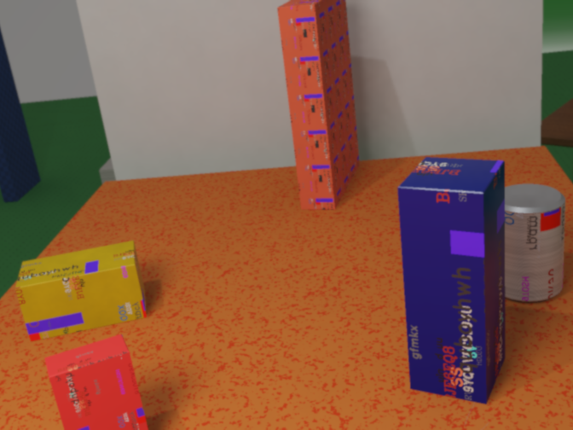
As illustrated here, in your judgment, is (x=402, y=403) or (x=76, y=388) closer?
(x=76, y=388)

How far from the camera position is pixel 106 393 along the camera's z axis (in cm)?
60.2

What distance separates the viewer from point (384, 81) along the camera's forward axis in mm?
1286

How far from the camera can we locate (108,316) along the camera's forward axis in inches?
32.95

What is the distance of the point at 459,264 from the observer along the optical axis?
1.949 ft

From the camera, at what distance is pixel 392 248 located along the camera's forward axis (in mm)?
936

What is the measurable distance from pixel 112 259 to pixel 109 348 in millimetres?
247

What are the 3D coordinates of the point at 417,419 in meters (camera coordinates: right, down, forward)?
(0.112, 0.175, 0.630)

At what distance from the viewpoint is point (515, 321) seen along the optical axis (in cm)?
75.1

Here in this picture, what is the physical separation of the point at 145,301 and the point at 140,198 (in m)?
0.37

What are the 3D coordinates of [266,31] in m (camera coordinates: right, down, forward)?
(-0.035, -0.316, 1.271)

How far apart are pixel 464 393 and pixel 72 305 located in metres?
0.44

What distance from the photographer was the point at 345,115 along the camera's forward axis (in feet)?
3.73

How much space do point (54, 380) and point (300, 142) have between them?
0.56 meters

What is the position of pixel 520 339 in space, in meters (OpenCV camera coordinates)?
(0.229, 0.122, 0.719)

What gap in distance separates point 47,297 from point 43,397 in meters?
0.13

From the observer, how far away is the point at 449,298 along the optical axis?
0.61 m

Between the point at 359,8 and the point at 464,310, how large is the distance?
763mm

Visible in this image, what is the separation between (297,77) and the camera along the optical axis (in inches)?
39.71

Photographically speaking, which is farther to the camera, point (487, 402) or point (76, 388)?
point (487, 402)
